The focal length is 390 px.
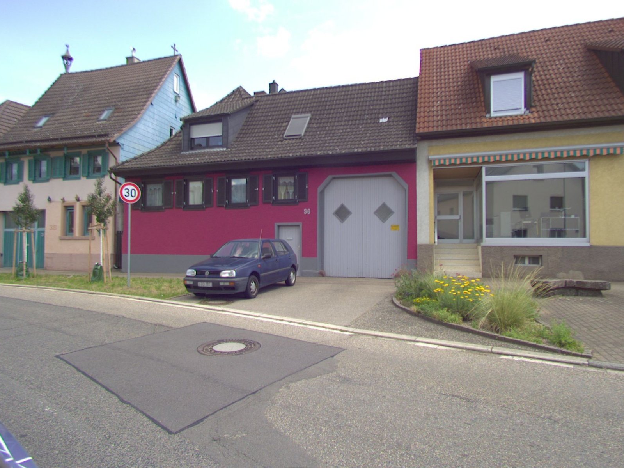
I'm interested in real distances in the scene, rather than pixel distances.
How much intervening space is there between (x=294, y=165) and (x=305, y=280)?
4.18 meters

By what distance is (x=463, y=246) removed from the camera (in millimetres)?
14363

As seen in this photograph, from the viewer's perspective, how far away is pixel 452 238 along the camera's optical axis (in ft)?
55.7

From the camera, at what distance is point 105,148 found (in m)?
17.1

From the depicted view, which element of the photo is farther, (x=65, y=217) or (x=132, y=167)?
(x=65, y=217)

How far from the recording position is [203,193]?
16089 mm

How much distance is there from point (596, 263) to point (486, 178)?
465 cm

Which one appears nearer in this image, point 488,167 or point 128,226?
point 488,167

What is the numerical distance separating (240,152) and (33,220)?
8.34 meters

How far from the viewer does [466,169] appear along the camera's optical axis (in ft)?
44.1

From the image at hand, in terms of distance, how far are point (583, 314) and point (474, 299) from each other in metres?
2.20

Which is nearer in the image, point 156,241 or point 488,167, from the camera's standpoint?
point 488,167

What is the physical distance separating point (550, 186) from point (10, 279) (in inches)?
853

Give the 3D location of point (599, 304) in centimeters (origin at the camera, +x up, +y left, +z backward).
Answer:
(-138, -578, -802)

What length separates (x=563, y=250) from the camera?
39.7 ft

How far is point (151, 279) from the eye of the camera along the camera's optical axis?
45.6 feet

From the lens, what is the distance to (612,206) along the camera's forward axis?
38.7 feet

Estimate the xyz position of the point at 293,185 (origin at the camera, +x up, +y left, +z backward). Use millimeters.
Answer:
(1848, 739, -15113)

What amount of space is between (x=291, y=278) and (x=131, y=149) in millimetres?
12018

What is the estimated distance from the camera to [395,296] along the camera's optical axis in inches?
373

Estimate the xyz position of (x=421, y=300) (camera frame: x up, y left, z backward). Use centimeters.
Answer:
(-146, -245, -880)

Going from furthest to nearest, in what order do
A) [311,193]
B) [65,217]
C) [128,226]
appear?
[65,217] → [128,226] → [311,193]

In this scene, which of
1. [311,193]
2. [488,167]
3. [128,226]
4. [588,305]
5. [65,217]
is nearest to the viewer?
[588,305]
